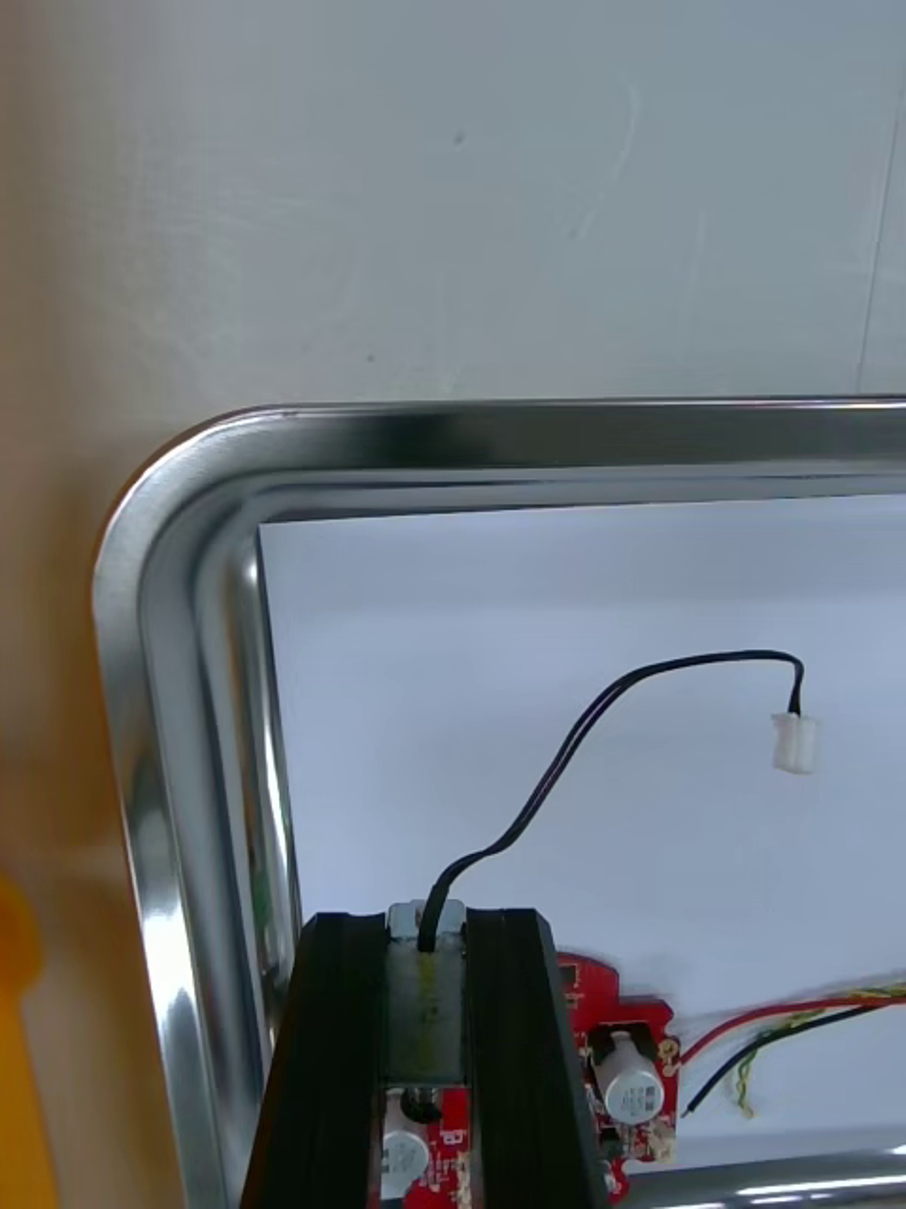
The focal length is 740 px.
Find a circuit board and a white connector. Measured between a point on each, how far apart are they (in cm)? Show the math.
Circuit board: at (589, 992), depth ~ 20.2 cm
White connector: at (797, 745), depth ~ 18.8 cm
Difference across the image ~ 8.7 cm
Depth difference = 20.2 - 18.8 = 1.4 cm
Distance = sqrt(difference across the image**2 + depth difference**2) = sqrt(8.7**2 + 1.4**2) = 8.8 cm
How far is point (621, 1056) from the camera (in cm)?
19.4
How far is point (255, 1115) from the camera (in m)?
0.193
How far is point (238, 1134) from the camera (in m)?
0.184
